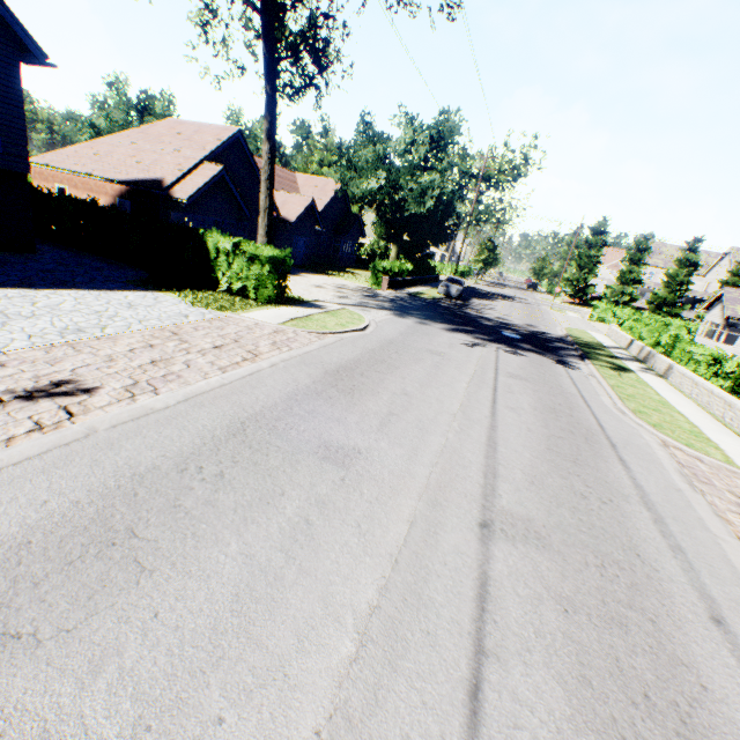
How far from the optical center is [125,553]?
3.58 m

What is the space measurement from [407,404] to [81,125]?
9969 centimetres

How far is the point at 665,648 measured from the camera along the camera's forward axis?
3805 millimetres

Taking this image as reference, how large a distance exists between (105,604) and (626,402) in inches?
529

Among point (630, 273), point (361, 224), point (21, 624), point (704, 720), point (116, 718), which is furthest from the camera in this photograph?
point (630, 273)

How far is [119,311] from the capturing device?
34.1 feet

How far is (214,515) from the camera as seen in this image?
4.24 m

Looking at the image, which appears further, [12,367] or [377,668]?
[12,367]

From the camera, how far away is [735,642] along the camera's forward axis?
4.05m

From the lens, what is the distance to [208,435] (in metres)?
5.68

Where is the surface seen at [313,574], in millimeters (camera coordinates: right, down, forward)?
(-575, 2092, 3793)

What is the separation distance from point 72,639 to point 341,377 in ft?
21.9

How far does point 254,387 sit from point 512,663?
19.7 feet

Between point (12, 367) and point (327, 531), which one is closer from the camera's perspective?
point (327, 531)

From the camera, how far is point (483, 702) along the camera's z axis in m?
3.00

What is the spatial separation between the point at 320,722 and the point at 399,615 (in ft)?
3.63

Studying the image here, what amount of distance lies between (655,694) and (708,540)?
3.58 meters

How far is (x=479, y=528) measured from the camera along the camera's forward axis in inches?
195

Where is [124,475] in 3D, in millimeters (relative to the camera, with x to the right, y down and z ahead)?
(-3006, 1295, 4527)

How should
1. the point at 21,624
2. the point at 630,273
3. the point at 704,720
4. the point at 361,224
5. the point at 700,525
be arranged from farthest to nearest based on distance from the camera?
1. the point at 630,273
2. the point at 361,224
3. the point at 700,525
4. the point at 704,720
5. the point at 21,624

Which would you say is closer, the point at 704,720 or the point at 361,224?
the point at 704,720

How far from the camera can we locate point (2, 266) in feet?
40.4

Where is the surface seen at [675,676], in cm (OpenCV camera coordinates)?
(292, 293, 353)
